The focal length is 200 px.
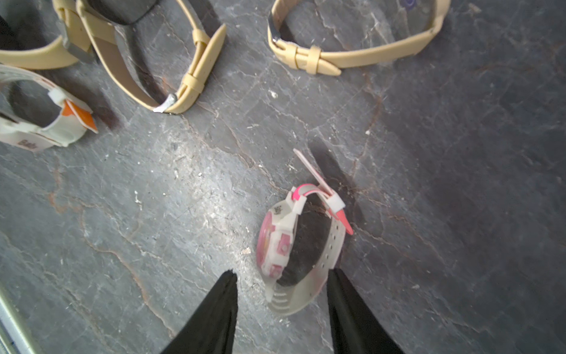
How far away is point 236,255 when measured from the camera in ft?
0.409

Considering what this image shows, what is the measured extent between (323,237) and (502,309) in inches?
4.27

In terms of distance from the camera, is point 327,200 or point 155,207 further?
point 155,207

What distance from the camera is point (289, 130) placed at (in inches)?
4.62

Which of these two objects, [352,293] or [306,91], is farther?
[306,91]

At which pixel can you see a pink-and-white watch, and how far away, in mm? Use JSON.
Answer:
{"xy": [272, 243], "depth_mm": 90}

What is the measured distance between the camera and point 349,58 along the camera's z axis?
3.80 inches

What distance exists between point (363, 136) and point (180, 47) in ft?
0.386

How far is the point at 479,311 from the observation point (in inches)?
4.70

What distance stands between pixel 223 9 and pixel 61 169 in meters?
0.138

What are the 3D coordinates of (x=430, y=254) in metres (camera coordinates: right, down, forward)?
(0.085, 0.042, 0.119)

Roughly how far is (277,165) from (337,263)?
65mm

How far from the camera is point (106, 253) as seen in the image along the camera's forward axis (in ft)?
0.426

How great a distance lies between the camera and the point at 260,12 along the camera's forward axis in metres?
0.113

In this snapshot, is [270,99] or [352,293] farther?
[270,99]

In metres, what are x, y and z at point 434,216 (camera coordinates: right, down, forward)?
(0.087, 0.021, 0.117)

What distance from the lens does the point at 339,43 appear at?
11.2 cm

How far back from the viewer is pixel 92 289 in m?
0.132
